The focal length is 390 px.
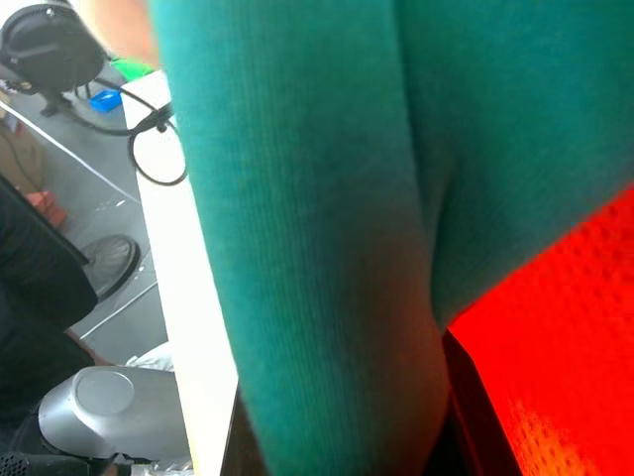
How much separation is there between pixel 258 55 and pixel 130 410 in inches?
15.22

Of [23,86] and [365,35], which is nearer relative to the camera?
[365,35]

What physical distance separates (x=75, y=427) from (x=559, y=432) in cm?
35.2

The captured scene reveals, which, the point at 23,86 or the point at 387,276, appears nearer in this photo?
the point at 387,276

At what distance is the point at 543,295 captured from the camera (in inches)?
4.70

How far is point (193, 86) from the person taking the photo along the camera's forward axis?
49 millimetres

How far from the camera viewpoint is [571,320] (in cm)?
11.8

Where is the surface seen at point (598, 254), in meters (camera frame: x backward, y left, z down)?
(-0.106, -0.079, 0.005)

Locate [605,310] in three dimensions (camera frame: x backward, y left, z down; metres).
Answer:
(-0.110, -0.084, 0.021)

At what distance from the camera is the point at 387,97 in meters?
0.050

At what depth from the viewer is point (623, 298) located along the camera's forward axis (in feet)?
0.341

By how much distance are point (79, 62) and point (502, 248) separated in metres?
0.303

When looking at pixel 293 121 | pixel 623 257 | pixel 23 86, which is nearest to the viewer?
pixel 293 121

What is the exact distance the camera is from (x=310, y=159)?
0.160 feet

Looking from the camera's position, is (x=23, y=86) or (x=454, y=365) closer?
(x=454, y=365)

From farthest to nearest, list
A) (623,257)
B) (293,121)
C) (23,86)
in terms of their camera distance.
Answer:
(23,86)
(623,257)
(293,121)

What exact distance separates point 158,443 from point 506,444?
1.275ft

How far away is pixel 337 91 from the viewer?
0.048 m

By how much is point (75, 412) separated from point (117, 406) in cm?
3.3

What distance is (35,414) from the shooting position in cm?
33.0

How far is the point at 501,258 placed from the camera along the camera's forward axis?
0.060 meters

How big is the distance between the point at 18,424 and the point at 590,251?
16.90 inches

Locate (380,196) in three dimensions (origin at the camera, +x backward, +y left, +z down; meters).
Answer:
(-0.052, -0.009, -0.005)
